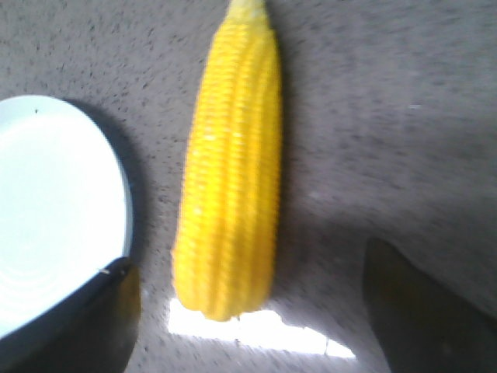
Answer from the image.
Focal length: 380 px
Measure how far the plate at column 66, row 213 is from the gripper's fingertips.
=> Estimated at 19.0 cm.
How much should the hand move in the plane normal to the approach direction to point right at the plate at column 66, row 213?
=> The gripper should go 12.5 cm left and 4.3 cm down.
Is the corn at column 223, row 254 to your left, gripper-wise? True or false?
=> true
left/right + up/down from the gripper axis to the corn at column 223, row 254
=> The alignment correction needed for the corn at column 223, row 254 in the gripper's own frame is 1.4 cm left and 2.5 cm down.
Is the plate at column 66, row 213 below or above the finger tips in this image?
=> In the image, the plate at column 66, row 213 is above the finger tips.
